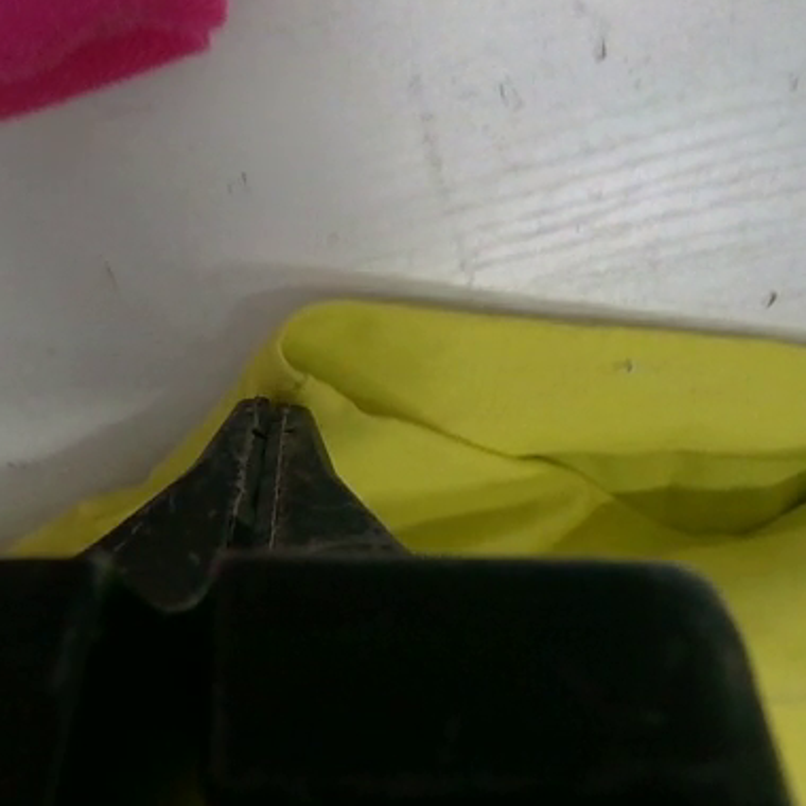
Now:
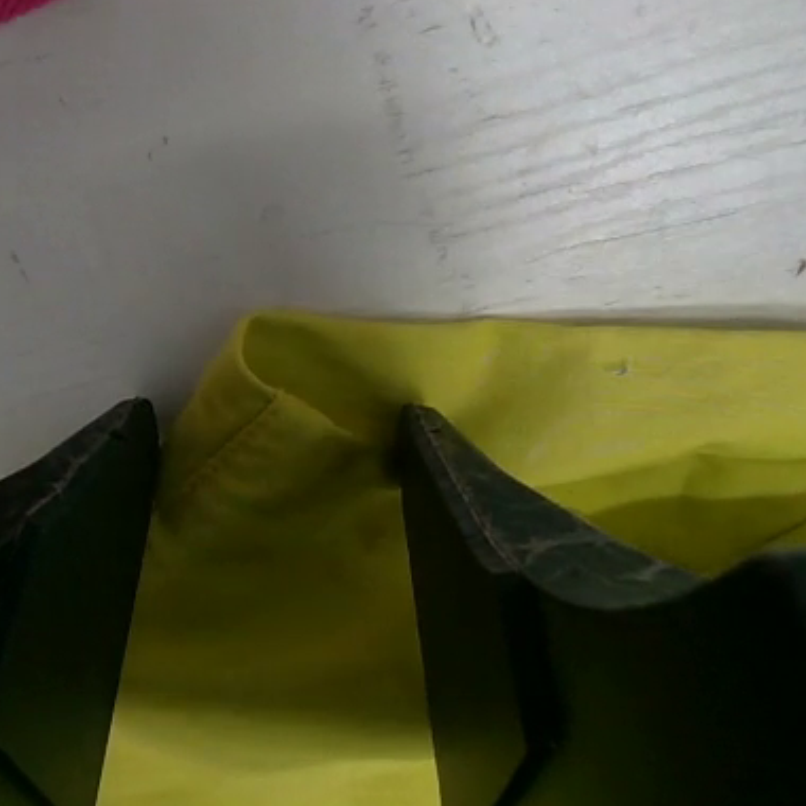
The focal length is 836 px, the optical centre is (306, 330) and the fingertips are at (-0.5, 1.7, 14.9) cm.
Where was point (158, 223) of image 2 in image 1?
[233, 245]
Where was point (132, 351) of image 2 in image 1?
[200, 352]
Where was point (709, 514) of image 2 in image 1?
[693, 505]
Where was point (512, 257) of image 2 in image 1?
[528, 283]
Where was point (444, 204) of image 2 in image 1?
[472, 238]
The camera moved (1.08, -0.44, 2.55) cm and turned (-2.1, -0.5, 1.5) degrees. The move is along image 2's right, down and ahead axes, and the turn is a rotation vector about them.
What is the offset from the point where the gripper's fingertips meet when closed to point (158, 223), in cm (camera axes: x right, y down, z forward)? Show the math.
Same point in image 1: (233, 245)
Lens distortion: small
Without the rotation = (233, 245) rotated by (2.1, 0.5, -1.5) degrees = (237, 216)
Parallax in x = 237 - 158 = 79 px
Pixels from centre = 237 - 306 = -69 px
Depth = (focal length · move right - pixels from centre · move ahead) / parallax = (836 · 1.08 - (-69) · 2.55) / 79 = (902.88 - (-175.95)) / 79 = 1078.83 / 79 = 13.7 cm
Right of the camera = (x - centre x) · depth / focal length = (158 - 306) · 13.7 / 836 = -2.4 cm
Down from the camera = (y - centre y) · depth / focal length = (223 - 330) · 13.7 / 836 = -1.8 cm
From the fingertips = (right, down, depth) - fingertips = (-2.4, -1.8, 13.7) - (-0.5, 1.7, 14.9) = (-1.9, -3.5, -1.2) cm
If I closed now, would that point be between the fingertips? no
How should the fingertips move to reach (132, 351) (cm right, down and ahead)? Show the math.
Same point in image 1: (200, 352)
Lens distortion: small
Without the rotation = (200, 352) rotated by (2.1, 0.5, -1.5) degrees = (208, 324)
Parallax in x = 208 - 132 = 76 px
Pixels from centre = 208 - 306 = -98 px
Depth = (focal length · move right - pixels from centre · move ahead) / parallax = (836 · 1.08 - (-98) · 2.55) / 76 = (902.88 - (-249.9)) / 76 = 1152.78 / 76 = 15.2 cm
Right of the camera = (x - centre x) · depth / focal length = (132 - 306) · 15.2 / 836 = -3.2 cm
Down from the camera = (y - centre y) · depth / focal length = (351 - 330) · 15.2 / 836 = 0.4 cm
From the fingertips = (right, down, depth) - fingertips = (-3.2, 0.4, 15.2) - (-0.5, 1.7, 14.9) = (-2.7, -1.3, 0.3) cm
If I closed now, would that point be between the fingertips? maybe
